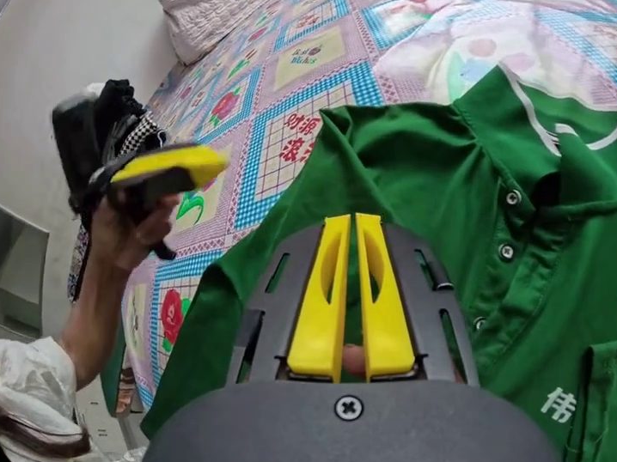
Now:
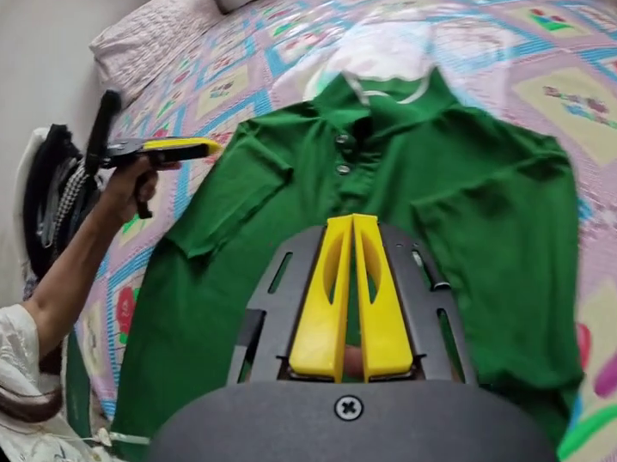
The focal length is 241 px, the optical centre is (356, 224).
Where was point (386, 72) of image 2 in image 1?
[551, 81]
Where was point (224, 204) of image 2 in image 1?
hidden
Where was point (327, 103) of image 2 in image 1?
[481, 115]
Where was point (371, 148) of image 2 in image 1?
[551, 226]
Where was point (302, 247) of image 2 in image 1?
moved
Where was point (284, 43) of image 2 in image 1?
[386, 5]
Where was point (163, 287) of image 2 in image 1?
[214, 323]
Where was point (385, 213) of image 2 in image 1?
[556, 351]
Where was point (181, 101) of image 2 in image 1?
[256, 62]
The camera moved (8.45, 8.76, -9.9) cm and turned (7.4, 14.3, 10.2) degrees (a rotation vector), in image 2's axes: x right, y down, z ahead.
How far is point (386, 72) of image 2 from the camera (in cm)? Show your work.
Same point in image 1: (551, 81)
Lens distortion: too large to triangulate
Depth by eye ≈ 34.8 cm
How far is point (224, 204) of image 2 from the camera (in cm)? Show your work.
Same point in image 1: hidden, so can't triangulate
Depth by eye ≈ 29.9 cm
